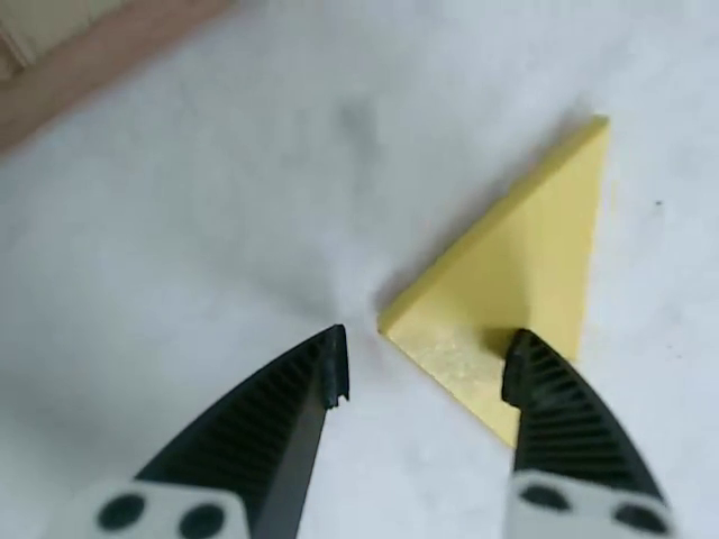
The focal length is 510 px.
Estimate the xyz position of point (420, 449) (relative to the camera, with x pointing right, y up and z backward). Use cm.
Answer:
(1.9, -5.3, -14.6)

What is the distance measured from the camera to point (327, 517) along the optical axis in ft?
0.506

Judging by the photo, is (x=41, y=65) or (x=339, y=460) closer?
(x=41, y=65)

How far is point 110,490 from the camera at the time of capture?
0.250 feet

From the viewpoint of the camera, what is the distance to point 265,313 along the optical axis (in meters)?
0.132

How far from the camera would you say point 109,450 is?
147 mm

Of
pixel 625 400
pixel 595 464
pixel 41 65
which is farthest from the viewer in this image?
pixel 625 400

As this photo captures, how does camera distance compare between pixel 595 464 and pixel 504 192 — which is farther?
pixel 504 192

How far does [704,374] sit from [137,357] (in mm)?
151

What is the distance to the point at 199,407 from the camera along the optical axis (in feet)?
0.462

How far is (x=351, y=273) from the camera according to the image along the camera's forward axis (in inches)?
5.04

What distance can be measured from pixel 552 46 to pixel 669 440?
4.39 inches

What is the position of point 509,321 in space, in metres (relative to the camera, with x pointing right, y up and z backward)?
(0.039, -0.015, -0.129)

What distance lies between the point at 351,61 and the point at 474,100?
0.093 ft

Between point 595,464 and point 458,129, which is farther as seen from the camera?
point 458,129

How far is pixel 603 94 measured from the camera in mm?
112

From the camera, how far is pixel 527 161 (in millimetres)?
118

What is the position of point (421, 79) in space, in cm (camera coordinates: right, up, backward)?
(1.5, 4.0, -11.2)

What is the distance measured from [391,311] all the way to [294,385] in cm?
3.5

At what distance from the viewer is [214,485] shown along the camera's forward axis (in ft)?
0.265

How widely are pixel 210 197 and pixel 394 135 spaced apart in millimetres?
46

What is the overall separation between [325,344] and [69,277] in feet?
0.220

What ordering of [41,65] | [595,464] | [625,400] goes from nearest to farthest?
1. [595,464]
2. [41,65]
3. [625,400]
